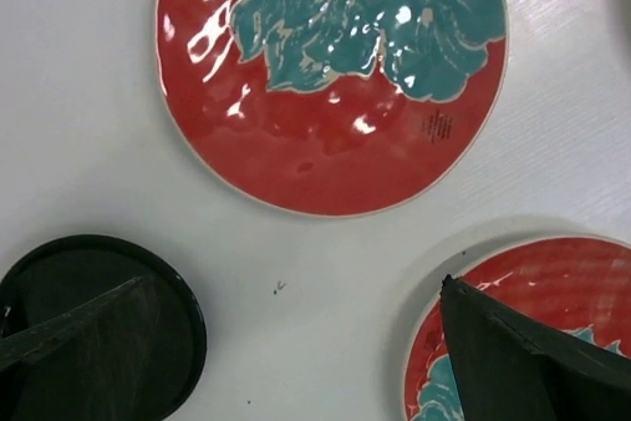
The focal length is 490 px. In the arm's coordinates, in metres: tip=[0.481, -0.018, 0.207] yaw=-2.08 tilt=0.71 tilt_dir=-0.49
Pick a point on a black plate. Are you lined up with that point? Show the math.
Black plate: at (176, 348)
Where the gripper would land if lowered straight down: (311, 214)
Gap right in the picture ≈ -0.098 m
Gap up in the picture ≈ -0.096 m
Picture right, in the arm's axes = (cos(yaw), sin(yaw)) = (cos(-2.08), sin(-2.08)) = (-0.487, -0.873)
Picture up, in the arm's axes = (-sin(yaw), cos(yaw)) = (0.873, -0.487)
Move = gap right × picture right + gap up × picture up = -0.098 × (-0.487, -0.873) + (-0.096) × (0.873, -0.487) = (-0.036, 0.132) m
Target = tip + move = (0.481, -0.018) + (-0.036, 0.132) = (0.445, 0.114) m
Length of the move = √((-0.036)² + 0.132²) = 0.137 m
Lined up (within 0.02 m)? 0.137 ≥ 0.02, so no
